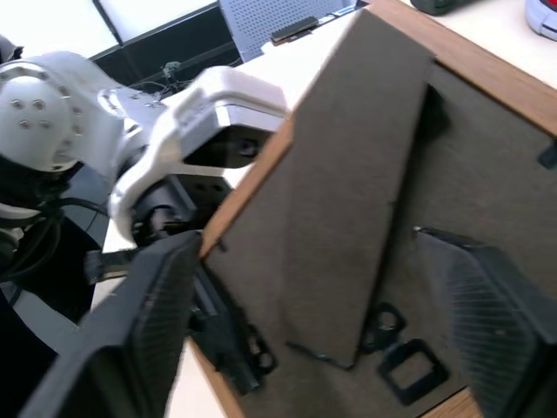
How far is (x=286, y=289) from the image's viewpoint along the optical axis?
132 millimetres

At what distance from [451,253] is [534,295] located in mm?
20

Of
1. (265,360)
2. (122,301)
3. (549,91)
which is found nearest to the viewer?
(122,301)

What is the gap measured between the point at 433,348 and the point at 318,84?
94mm

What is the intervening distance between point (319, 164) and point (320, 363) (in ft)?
0.237

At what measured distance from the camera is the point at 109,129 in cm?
20.0

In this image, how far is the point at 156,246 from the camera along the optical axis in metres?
0.085

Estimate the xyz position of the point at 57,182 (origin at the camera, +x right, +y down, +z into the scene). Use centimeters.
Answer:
(-15.6, -1.9, 24.4)

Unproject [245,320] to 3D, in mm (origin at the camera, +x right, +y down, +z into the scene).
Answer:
(-12, 47, 143)

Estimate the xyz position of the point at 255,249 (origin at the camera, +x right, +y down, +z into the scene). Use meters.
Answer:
(-0.008, 0.017, 0.144)

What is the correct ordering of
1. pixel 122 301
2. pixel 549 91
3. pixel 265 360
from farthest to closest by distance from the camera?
pixel 265 360
pixel 549 91
pixel 122 301

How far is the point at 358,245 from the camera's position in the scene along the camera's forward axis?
0.373ft

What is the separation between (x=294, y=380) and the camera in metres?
0.131

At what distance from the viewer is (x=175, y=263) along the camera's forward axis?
0.080 m

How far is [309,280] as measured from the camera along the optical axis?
0.125 m

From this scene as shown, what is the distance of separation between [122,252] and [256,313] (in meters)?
0.074

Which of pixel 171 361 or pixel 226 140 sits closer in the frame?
pixel 171 361

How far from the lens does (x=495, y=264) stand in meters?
0.072

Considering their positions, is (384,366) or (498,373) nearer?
(498,373)

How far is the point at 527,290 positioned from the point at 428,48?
0.076 m

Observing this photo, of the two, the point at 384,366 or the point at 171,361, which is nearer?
the point at 171,361

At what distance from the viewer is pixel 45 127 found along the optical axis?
20.2 centimetres

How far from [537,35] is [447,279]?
50.7 centimetres
